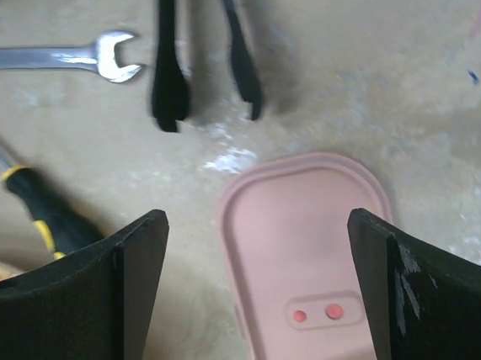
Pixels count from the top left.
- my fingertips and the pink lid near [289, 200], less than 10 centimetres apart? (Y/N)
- Y.
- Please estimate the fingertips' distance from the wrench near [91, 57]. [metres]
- Approximately 0.169 metres.
